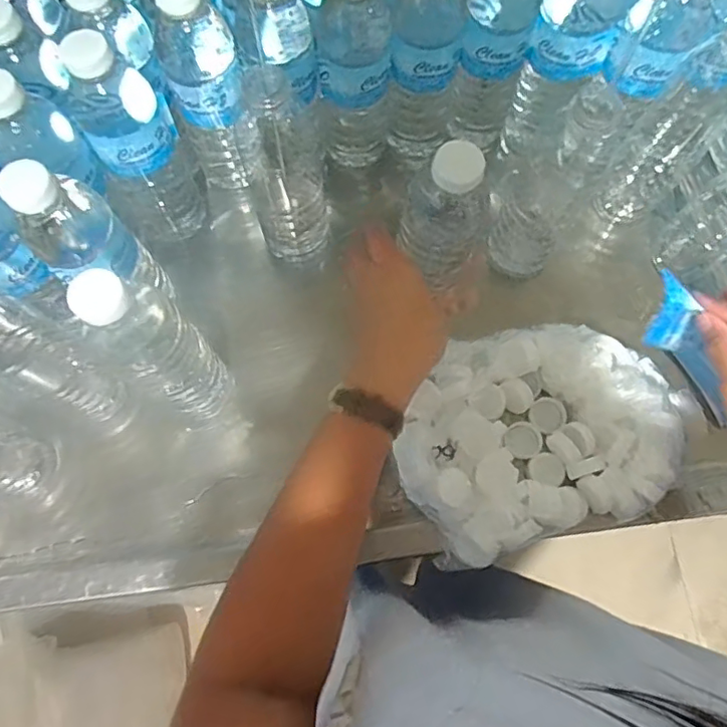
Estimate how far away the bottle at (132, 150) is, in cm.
46.1
